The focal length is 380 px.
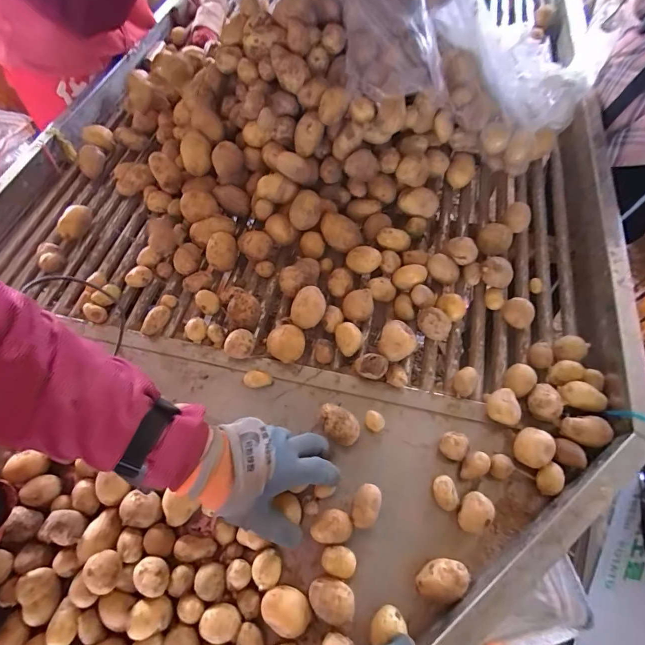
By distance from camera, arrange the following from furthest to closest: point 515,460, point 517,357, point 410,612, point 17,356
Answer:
point 517,357 → point 515,460 → point 410,612 → point 17,356

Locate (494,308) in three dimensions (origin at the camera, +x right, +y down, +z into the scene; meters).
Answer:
(0.248, -0.021, 0.549)

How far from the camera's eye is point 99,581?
0.365 m

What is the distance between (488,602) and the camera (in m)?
0.343

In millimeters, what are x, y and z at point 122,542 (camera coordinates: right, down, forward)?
(-214, 235, 402)

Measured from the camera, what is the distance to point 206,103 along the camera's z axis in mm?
642

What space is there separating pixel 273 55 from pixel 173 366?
0.504 meters

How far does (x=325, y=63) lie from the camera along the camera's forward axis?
24.25 inches

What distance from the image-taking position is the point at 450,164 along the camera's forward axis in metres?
0.662

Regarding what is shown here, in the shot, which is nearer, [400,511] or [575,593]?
[400,511]

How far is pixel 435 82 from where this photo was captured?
23.70 inches

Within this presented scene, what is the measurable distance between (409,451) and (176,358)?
33.4 cm

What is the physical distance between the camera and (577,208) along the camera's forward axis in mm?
612

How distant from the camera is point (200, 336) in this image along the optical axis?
0.528 m

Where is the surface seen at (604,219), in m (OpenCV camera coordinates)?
(0.413, -0.151, 0.559)

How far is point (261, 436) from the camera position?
39.5 centimetres

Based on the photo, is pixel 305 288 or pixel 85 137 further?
pixel 85 137

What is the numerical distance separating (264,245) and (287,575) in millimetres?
430

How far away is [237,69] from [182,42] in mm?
425

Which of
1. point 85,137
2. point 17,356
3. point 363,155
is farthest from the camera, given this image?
point 85,137

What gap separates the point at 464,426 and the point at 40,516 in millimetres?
503

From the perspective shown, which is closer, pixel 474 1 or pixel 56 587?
pixel 56 587

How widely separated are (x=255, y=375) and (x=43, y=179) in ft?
1.939
